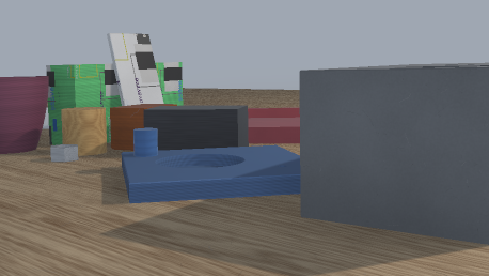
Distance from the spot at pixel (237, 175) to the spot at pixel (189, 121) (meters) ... 0.13
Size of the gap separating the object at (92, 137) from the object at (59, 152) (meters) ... 0.01
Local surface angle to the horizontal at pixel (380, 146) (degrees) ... 90
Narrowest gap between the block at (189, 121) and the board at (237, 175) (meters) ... 0.01
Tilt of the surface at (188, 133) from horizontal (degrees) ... 90
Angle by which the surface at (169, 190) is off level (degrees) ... 90
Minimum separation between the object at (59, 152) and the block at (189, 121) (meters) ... 0.05
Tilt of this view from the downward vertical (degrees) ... 83
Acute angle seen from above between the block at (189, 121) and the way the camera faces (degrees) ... 79
